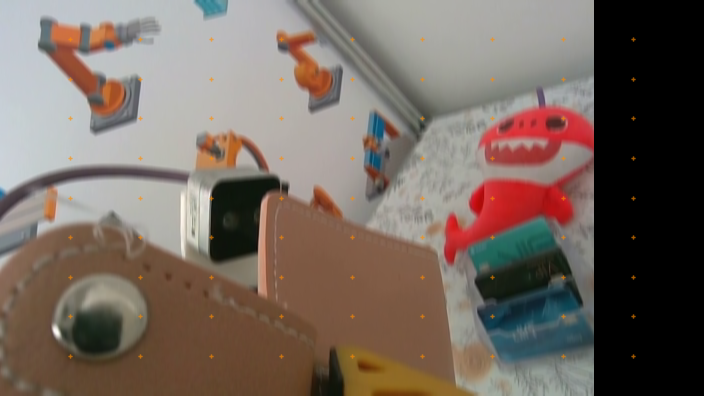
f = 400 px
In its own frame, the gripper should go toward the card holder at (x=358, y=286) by two centimetres to the right and zero centimetres up.
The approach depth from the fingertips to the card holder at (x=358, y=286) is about three centimetres.
